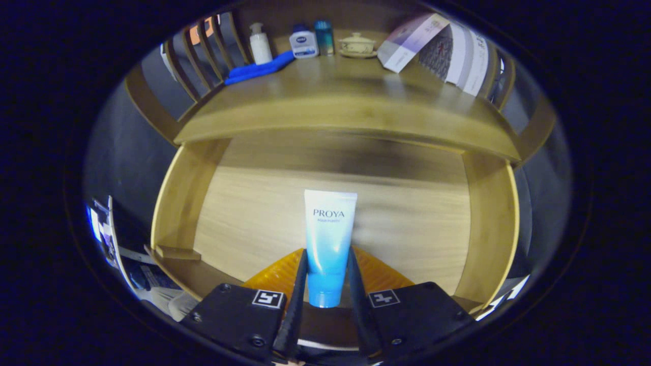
the blue-and-white tube at (329, 244) distance from lens: 0.126 m
camera depth of the point at (240, 206): 0.239 m
the countertop at (346, 101) distance to camera: 0.163 m
depth separation the point at (253, 116) to the point at (331, 154): 0.092 m
farther item, the point at (271, 279) vs the point at (204, 163): the point at (204, 163)
